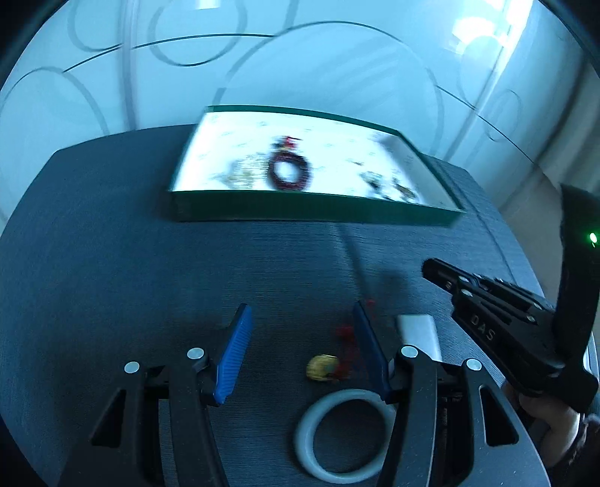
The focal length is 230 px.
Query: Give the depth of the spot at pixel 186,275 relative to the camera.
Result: 15.1 cm
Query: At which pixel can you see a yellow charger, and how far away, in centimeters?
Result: Can't see any yellow charger
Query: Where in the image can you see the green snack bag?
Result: Green snack bag not found
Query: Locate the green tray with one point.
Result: 300,215
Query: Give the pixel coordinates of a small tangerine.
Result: Not visible
